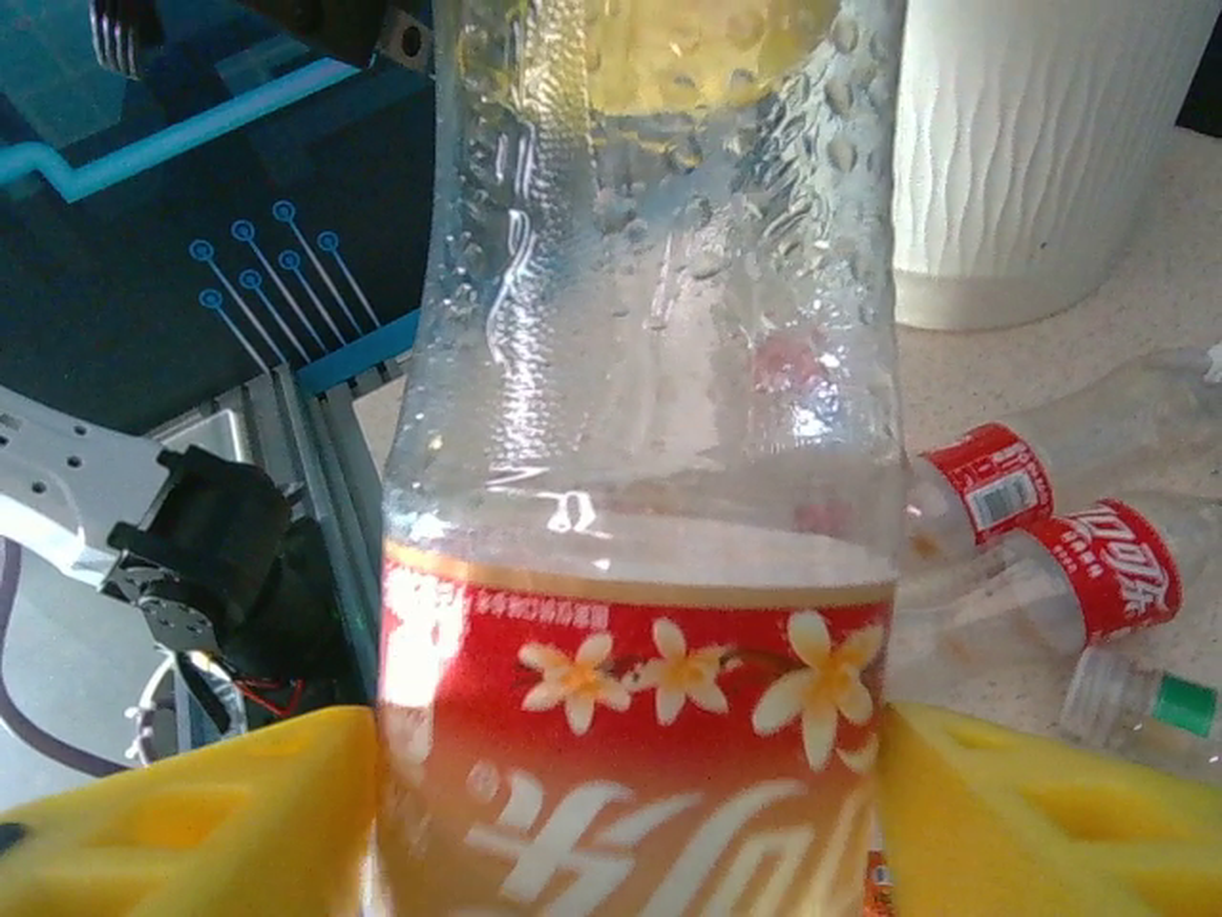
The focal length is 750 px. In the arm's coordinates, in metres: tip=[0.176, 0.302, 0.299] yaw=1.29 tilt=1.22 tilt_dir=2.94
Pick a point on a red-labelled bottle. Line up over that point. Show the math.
Red-labelled bottle: at (638, 767)
Where the gripper would land: (625, 744)
Offset right in the picture ≈ 0.007 m
Offset up in the picture ≈ -0.013 m
Picture right, in the arm's axes = (cos(yaw), sin(yaw)) = (cos(1.29), sin(1.29)) = (0.277, 0.961)
Picture up, in the arm's axes = (-sin(yaw), cos(yaw)) = (-0.961, 0.277)
Move = offset right × picture right + offset up × picture up = 0.007 × (0.277, 0.961) + (-0.013) × (-0.961, 0.277) = (0.014, 0.003) m
Goal = tip + move = (0.176, 0.302) + (0.014, 0.003) = (0.190, 0.305) m
Length of the move = √(0.014² + 0.003²) = 0.014 m
Lined up before moving (within 0.02 m)? 0.014 < 0.02, so yes
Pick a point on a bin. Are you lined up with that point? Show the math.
Bin: at (1033, 155)
Where the gripper would land: (625, 744)
Offset right in the picture ≈ 0.205 m
Offset up in the picture ≈ 0.364 m
Picture right, in the arm's axes = (cos(yaw), sin(yaw)) = (cos(1.29), sin(1.29)) = (0.277, 0.961)
Picture up, in the arm's axes = (-sin(yaw), cos(yaw)) = (-0.961, 0.277)
Move = offset right × picture right + offset up × picture up = 0.205 × (0.277, 0.961) + 0.364 × (-0.961, 0.277) = (-0.293, 0.298) m
Goal = tip + move = (0.176, 0.302) + (-0.293, 0.298) = (-0.117, 0.600) m
Length of the move = √((-0.293)² + 0.298²) = 0.418 m
Lined up (within 0.02 m)? 0.418 ≥ 0.02, so no
